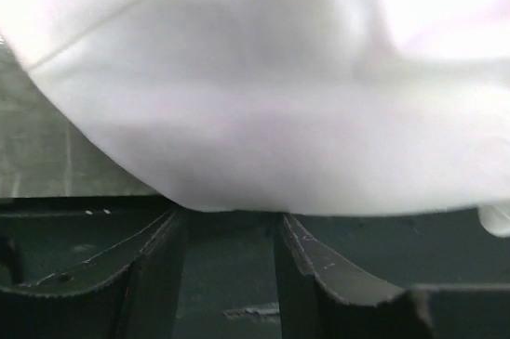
<question>can u tell if the white hem near (274, 84) is left or right of gripper</question>
<answer>right</answer>
<question>Find the distance between the white hem near (274, 84) and the camera. No need to be exact.</question>
<answer>0.13 metres</answer>
